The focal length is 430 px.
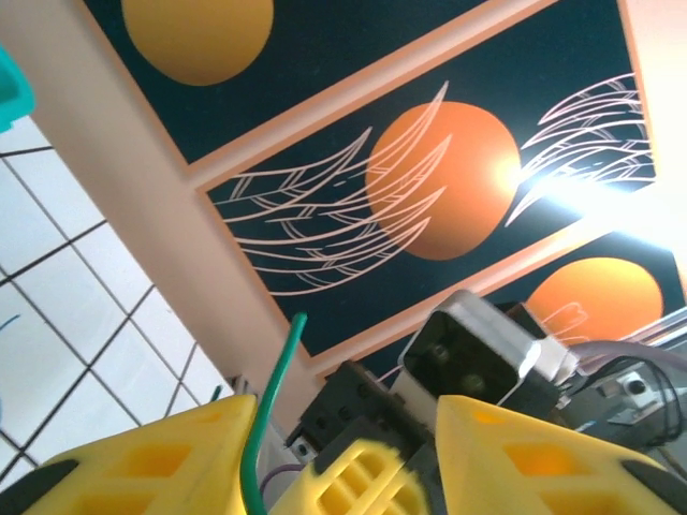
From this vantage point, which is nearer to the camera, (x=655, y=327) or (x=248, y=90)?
(x=248, y=90)

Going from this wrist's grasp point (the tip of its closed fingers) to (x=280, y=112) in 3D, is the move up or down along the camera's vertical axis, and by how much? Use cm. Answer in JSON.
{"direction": "up", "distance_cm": 23.2}

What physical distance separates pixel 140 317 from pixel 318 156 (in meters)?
0.309

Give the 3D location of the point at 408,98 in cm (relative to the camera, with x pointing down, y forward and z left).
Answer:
(-22.0, 57.5, -9.1)

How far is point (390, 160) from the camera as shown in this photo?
0.601 metres

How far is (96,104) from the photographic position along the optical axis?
534 millimetres

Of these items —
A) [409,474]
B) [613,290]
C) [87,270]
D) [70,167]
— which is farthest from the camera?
[613,290]

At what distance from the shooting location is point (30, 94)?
1.010 ft

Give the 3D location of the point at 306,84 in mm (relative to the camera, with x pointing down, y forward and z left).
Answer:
(-232, 558, 46)

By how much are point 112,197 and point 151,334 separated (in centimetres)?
20.3

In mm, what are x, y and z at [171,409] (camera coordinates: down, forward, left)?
(165, 467, 188)

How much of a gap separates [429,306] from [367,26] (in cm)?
41.6

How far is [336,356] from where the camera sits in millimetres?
695

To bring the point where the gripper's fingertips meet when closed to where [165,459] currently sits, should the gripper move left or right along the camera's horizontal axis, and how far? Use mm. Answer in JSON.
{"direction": "left", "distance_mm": 32}

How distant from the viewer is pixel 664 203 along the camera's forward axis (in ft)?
2.181

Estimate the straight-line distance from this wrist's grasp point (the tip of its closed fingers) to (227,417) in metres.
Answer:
0.028

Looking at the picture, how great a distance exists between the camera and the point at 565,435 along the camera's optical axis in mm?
71

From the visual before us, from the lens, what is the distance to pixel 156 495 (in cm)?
5.8

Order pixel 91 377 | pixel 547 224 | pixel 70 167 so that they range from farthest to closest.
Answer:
pixel 547 224, pixel 70 167, pixel 91 377

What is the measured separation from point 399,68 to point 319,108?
0.392 feet

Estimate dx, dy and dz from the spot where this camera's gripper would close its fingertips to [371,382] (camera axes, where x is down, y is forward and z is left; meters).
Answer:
(0.024, 0.107, -0.013)

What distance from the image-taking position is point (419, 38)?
55.1 centimetres

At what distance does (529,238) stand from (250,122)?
0.453 metres

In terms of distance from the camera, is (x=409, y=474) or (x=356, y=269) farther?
(x=356, y=269)

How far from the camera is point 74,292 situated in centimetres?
41.1

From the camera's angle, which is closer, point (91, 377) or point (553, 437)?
point (553, 437)

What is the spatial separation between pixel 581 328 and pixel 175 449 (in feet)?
2.625
